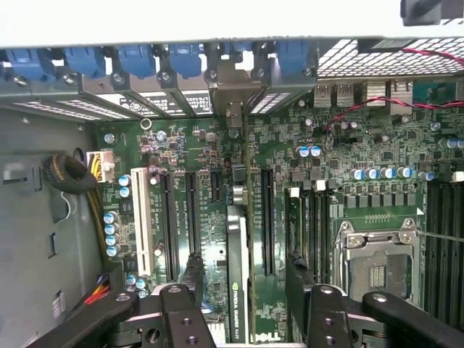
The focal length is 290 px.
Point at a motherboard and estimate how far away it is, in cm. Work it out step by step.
Position in the image: (334, 192)
Endpoints: (108, 233), (429, 205)
Size in pixels = sqrt((429 - 108)^2 + (233 - 205)^2) = 322 px
Real size ≈ 27.2 cm
Depth = focal length * real size / size in pixels = 290 * 27.2 / 322 = 24.5 cm
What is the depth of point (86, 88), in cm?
12.4
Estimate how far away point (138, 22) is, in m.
0.079
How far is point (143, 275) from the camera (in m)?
0.227
